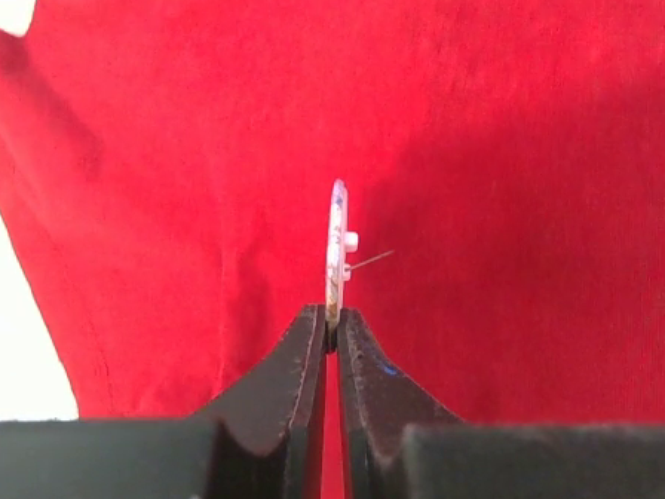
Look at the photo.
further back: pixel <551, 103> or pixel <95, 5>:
pixel <95, 5>
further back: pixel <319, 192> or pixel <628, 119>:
pixel <319, 192>
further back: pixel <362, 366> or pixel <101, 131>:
pixel <101, 131>
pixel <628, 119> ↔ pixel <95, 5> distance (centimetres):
20
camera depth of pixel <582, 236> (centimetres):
15
